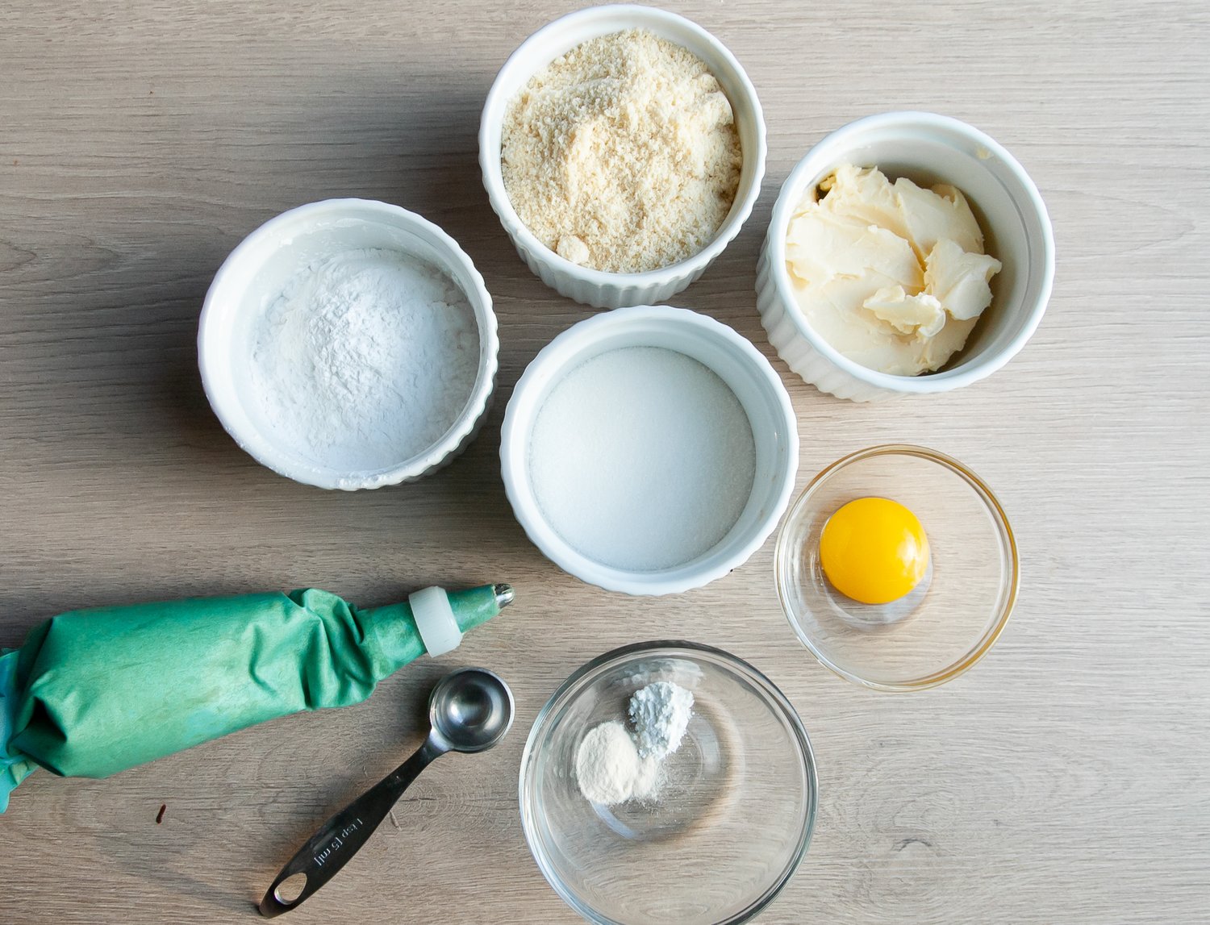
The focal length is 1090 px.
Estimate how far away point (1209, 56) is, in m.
0.379
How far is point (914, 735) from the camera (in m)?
0.363
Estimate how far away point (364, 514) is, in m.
0.363
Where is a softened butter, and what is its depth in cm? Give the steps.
Position in the image: (890, 268)
Opposite edges: (805, 196), (965, 339)
Span in the image = √((965 - 805)² + (339 - 196)²) = 215 px
Physical span ≈ 6.7 cm
Depth = focal length × physical span / span in the image = 1090 × 6.7 / 215 = 34.0 cm
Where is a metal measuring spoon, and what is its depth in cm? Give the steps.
Position in the image: (345, 835)
Opposite edges: (263, 914), (502, 680)
Span in the image = √((502 - 263)² + (914 - 680)²) = 334 px
Physical span ≈ 10.8 cm
Depth = focal length × physical span / span in the image = 1090 × 10.8 / 334 = 35.2 cm
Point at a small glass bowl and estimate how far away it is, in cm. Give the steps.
Position in the image: (939, 597)
Opposite edges: (864, 685), (941, 455)
Span in the image = √((941 - 864)² + (685 - 455)²) = 243 px
Physical span ≈ 8.0 cm
Depth = focal length × physical span / span in the image = 1090 × 8.0 / 243 = 35.9 cm
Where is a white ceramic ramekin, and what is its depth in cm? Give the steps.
Position in the image: (713, 357)
Opposite edges: (505, 422), (798, 452)
Span in the image = √((798 - 505)² + (452 - 422)²) = 295 px
Physical span ≈ 8.8 cm
Depth = focal length × physical span / span in the image = 1090 × 8.8 / 295 = 32.5 cm
